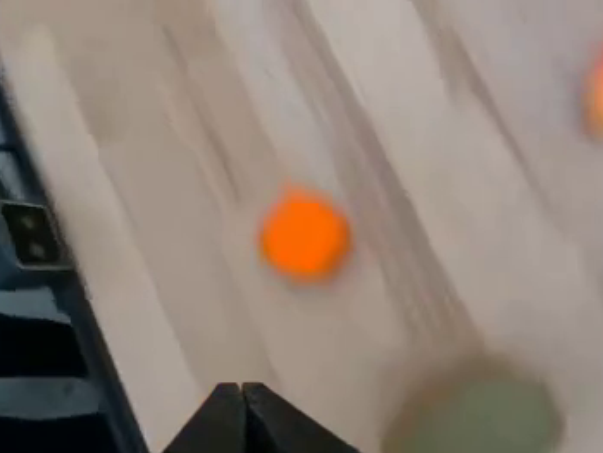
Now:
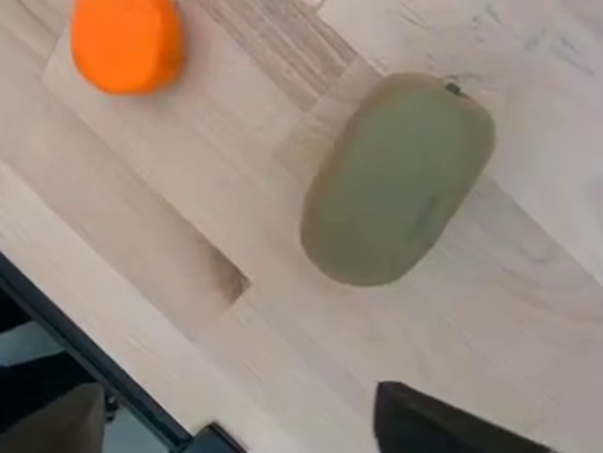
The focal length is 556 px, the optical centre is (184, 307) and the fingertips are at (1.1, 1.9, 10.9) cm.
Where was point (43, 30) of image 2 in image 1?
[231, 189]
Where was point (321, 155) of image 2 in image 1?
[407, 385]
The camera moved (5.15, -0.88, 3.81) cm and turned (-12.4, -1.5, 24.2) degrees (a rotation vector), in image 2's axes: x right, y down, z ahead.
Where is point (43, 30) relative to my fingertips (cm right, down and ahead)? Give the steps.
In image 1: (231, 189)
Lens distortion: small
Without the rotation = (231, 189) rotated by (12.4, 1.5, -24.2) degrees = (166, 45)
Disparity in x = 166 − 43 = 123 px
Pixels from centre = 166 − 184 = -18 px
Depth = (focal length × move right − pixels from centre × move ahead) ÷ disparity = (556 × 5.15 − (-18) × 3.81) ÷ 123 = (2863.4 − (-68.58)) ÷ 123 = 2931.98 ÷ 123 = 23.8 cm
Right of the camera ≈ -6.1 cm
Down from the camera ≈ -12.0 cm
From the fingertips = (right, down, depth) − fingertips = (-6.1, -12.0, 23.8) − (1.1, 1.9, 10.9) = (-7.2, -13.9, 12.9) cm
Between the fingers? no
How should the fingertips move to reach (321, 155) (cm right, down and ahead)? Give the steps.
In image 1: (407, 385)
Lens distortion: small
Without the rotation = (407, 385) rotated by (12.4, 1.5, -24.2) degrees = (414, 164)
Disparity in x = 414 − 321 = 93 px
Pixels from centre = 414 − 184 = 230 px
Depth = (focal length × move right − pixels from centre × move ahead) ÷ disparity = (556 × 5.15 − 230 × 3.81) ÷ 93 = (2863.4 − 876.3) ÷ 93 = 1987.1 ÷ 93 = 21.4 cm
Right of the camera = (x − centre x) × depth ÷ focal length = (321 − 184) × 21.4 ÷ 556 = 5.3 cm
Down from the camera = (y − centre y) × depth ÷ focal length = (155 − 307) × 21.4 ÷ 556 = -5.9 cm
From the fingertips = (right, down, depth) − fingertips = (5.3, -5.9, 21.4) − (1.1, 1.9, 10.9) = (4.2, -7.8, 10.5) cm
Between the fingers? no
